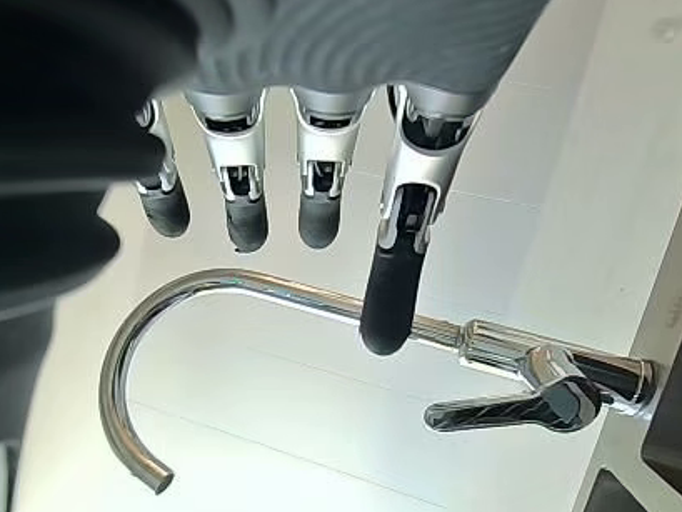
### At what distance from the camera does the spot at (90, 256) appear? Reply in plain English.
It's 60 mm away.

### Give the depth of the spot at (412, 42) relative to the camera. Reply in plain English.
Its depth is about 81 mm.

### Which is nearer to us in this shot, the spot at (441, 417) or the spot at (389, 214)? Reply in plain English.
Going with the spot at (389, 214).

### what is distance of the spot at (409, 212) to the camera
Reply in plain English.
Estimated at 139 mm.

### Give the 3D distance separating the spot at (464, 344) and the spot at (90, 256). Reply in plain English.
That's roughly 418 mm.

